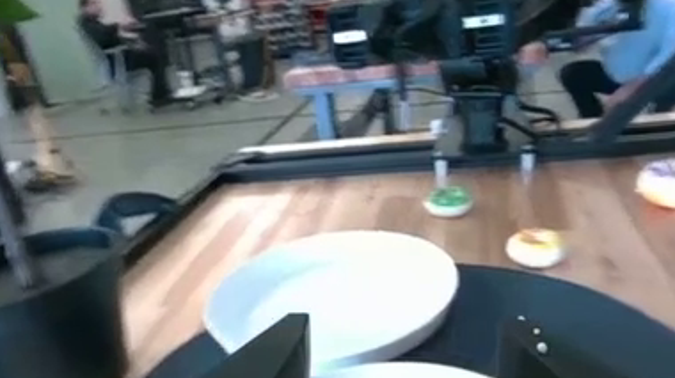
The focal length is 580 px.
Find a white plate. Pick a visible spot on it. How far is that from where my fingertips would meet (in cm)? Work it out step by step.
Where the fingertips would meet: at (416, 347), depth ≈ 11.0 cm
White plate: at (368, 279), depth ≈ 49.5 cm
Forward = object depth - fingertip depth = 49.5 - 11.0 = 38.5 cm
Right of the fingertips ≈ -0.5 cm
Down from the fingertips ≈ 0.9 cm
Total distance = sqrt(forward^2 + right^2 + down^2) = sqrt(38.5^2 + (-0.5)^2 + 0.9^2) = 38.5 cm
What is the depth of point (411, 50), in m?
0.519
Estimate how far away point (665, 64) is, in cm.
67.7
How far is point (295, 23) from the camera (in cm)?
480.9
